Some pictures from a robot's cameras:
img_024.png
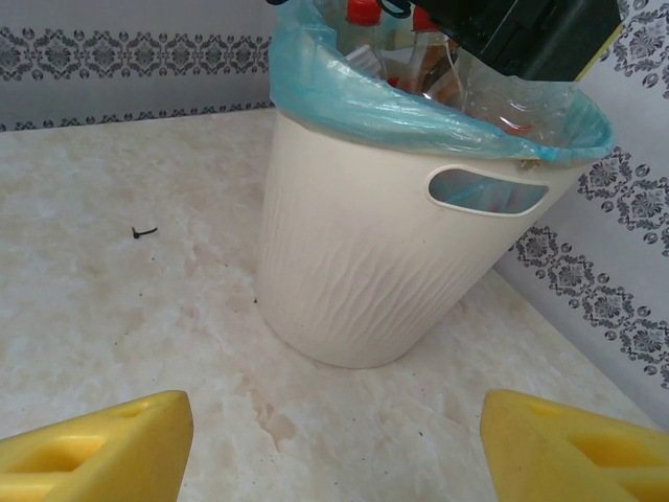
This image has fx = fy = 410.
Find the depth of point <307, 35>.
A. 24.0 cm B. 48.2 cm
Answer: A
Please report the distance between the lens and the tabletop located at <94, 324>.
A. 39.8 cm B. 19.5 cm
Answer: A
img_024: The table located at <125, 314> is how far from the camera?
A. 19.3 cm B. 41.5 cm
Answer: B
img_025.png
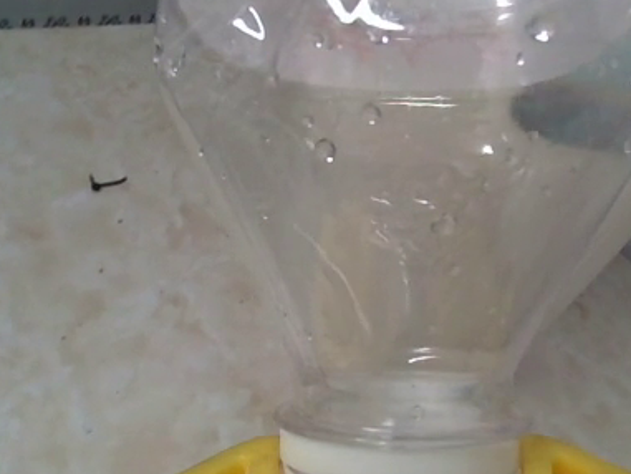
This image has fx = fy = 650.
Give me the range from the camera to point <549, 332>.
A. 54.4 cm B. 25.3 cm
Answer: A
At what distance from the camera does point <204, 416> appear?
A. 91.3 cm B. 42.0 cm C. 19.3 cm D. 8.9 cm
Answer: B
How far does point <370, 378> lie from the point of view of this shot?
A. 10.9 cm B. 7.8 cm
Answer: B
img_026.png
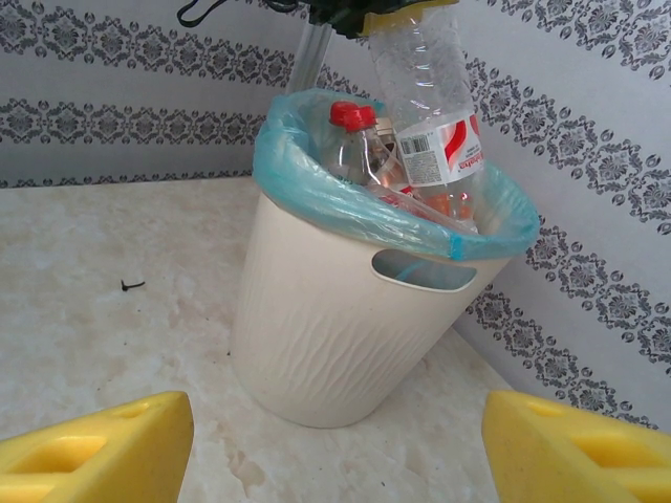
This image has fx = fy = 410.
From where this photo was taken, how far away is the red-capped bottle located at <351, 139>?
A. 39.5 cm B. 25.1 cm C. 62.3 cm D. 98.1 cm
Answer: A
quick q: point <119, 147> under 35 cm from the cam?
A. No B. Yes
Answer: A
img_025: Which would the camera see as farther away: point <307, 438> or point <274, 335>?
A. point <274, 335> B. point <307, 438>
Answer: A
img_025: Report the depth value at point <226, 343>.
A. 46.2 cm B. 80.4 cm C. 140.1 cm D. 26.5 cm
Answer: A
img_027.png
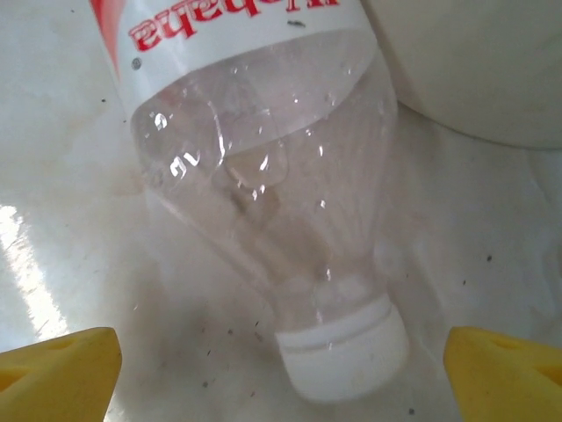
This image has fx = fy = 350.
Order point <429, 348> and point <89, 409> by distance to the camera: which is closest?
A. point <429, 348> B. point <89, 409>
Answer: B
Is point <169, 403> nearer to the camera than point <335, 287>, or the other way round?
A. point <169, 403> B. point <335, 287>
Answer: B
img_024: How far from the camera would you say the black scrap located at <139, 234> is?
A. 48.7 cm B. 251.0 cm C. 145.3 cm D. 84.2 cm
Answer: A
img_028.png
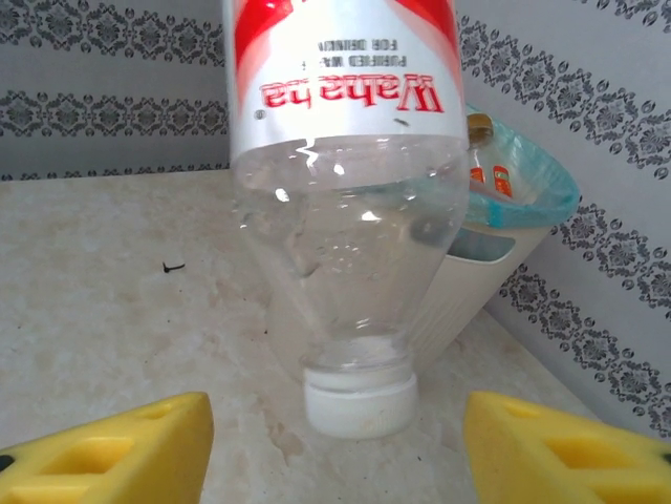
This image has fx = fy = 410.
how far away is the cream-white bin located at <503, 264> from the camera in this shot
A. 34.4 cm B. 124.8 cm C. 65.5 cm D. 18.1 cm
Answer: A
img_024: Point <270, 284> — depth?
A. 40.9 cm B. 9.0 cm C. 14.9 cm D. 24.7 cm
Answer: A
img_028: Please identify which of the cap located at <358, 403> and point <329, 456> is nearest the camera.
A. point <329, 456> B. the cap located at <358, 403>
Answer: B
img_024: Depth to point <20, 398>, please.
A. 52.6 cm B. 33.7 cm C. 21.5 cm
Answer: B
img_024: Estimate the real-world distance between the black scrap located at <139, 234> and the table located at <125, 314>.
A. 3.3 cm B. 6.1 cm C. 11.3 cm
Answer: C
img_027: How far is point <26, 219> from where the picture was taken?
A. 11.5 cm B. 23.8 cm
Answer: A
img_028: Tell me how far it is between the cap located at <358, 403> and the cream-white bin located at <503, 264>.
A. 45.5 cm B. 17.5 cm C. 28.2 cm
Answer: C
